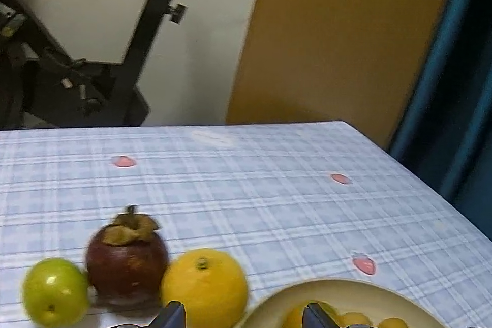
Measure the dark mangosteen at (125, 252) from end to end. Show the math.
True size ≈ 5.9 cm
Endpoints: (119, 213), (135, 309)
Size in the image = √((135 − 119)² + (309 − 213)²) = 97 px
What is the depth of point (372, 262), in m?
0.331
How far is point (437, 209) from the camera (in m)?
0.451
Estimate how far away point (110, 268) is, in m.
0.208
